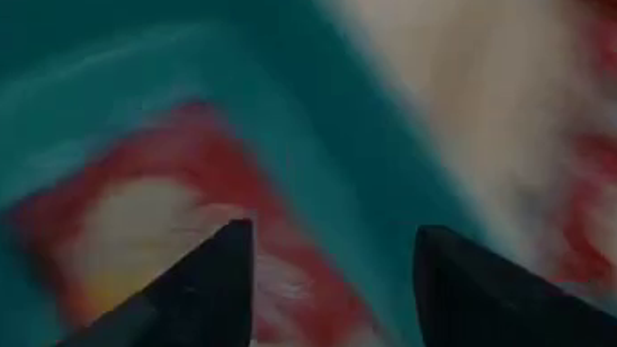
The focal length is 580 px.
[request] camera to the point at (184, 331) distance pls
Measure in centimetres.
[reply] 6.5
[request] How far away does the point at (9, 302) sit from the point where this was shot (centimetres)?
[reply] 23.4
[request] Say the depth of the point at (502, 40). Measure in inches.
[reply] 13.1
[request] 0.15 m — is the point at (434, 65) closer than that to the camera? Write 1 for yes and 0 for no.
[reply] 0
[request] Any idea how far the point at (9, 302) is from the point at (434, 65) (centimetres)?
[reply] 23.8
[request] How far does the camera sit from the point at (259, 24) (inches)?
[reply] 10.9
